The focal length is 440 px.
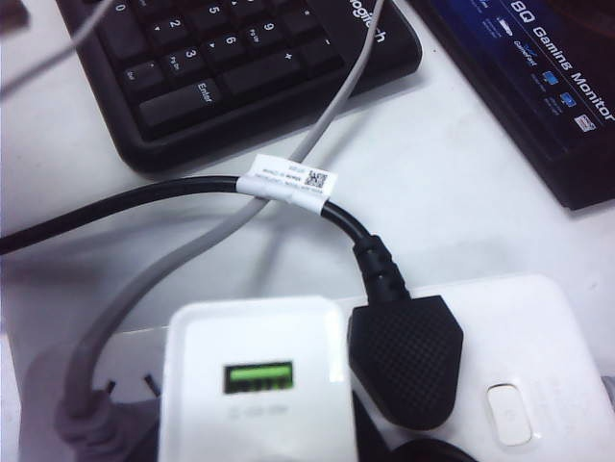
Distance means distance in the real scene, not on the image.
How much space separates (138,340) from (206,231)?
60 mm

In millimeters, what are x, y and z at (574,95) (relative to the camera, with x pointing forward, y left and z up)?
(222, -132, 67)

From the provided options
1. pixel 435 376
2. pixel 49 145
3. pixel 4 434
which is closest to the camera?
pixel 435 376

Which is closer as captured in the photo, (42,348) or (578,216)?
(42,348)

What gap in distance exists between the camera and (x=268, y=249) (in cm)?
18.8

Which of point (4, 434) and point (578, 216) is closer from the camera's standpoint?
point (4, 434)

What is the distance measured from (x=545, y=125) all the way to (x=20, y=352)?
0.249m

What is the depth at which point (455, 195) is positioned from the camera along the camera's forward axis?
206 millimetres

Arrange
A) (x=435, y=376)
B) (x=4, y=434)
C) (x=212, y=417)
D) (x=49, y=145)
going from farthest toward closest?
(x=49, y=145) > (x=4, y=434) > (x=435, y=376) > (x=212, y=417)

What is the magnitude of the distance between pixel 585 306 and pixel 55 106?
0.841ft

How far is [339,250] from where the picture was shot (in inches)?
7.48

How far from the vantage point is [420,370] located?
122 mm

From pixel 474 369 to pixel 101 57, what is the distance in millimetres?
200

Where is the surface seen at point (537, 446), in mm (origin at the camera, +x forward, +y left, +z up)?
(129, -66, -64)

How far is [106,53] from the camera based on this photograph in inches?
7.86

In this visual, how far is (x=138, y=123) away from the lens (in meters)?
0.187

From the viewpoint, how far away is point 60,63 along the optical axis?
0.707 ft

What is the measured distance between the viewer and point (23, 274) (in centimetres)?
17.6

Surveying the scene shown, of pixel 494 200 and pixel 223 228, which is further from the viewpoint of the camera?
pixel 494 200

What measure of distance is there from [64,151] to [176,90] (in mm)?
59

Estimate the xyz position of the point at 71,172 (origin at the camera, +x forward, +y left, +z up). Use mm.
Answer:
(194, 107, 25)

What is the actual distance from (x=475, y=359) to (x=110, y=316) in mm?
131

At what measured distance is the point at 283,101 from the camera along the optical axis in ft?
0.646
